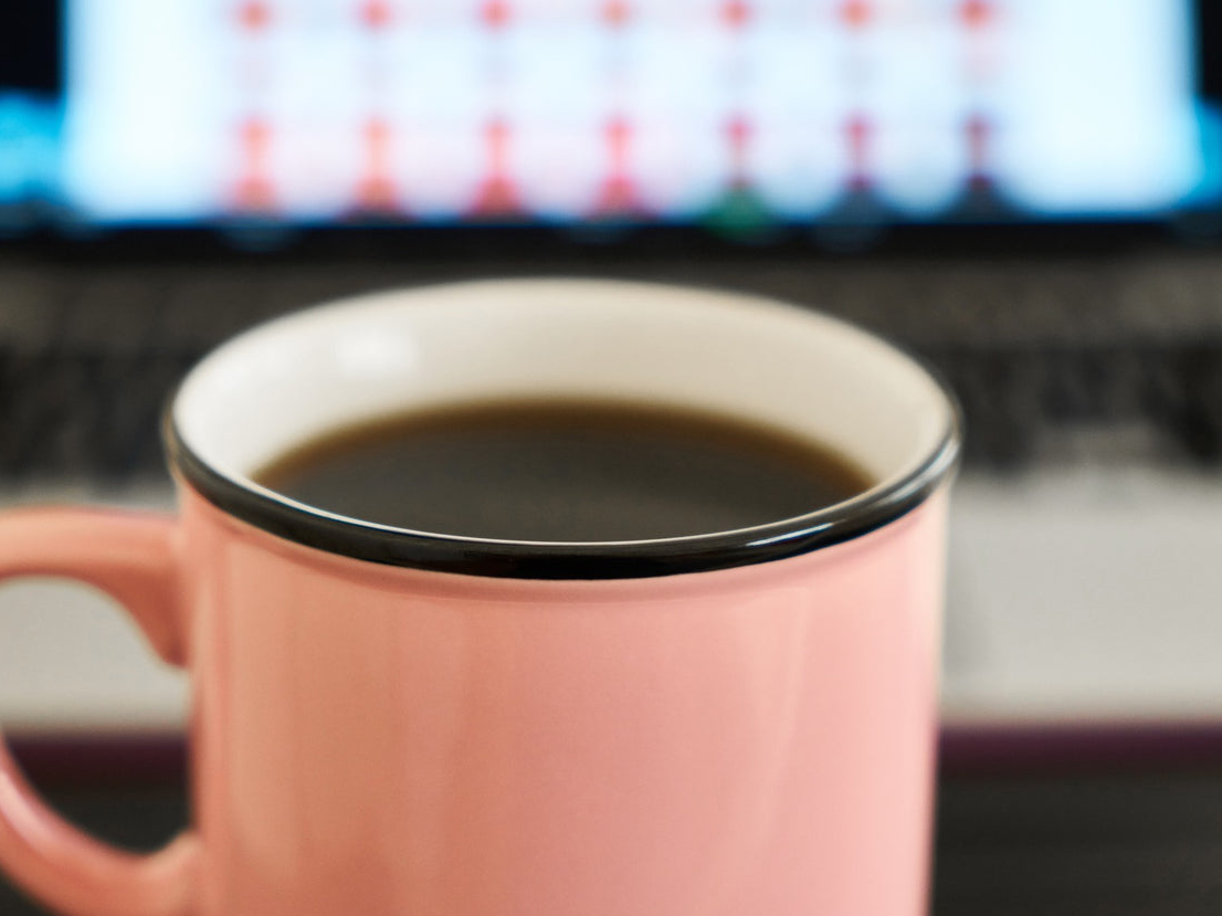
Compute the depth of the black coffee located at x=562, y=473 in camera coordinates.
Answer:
The black coffee located at x=562, y=473 lies at roughly 27.1 centimetres from the camera.
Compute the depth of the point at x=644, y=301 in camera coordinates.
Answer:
The point at x=644, y=301 lies at roughly 27.4 centimetres from the camera.
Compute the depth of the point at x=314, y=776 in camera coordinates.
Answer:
The point at x=314, y=776 lies at roughly 21.5 centimetres from the camera.
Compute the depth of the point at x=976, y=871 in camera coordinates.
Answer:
The point at x=976, y=871 lies at roughly 30.8 centimetres from the camera.
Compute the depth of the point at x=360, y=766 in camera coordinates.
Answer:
The point at x=360, y=766 lies at roughly 21.2 centimetres from the camera.
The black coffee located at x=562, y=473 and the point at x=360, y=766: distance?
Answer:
A straight line from the black coffee located at x=562, y=473 to the point at x=360, y=766 would be 6.9 centimetres long.
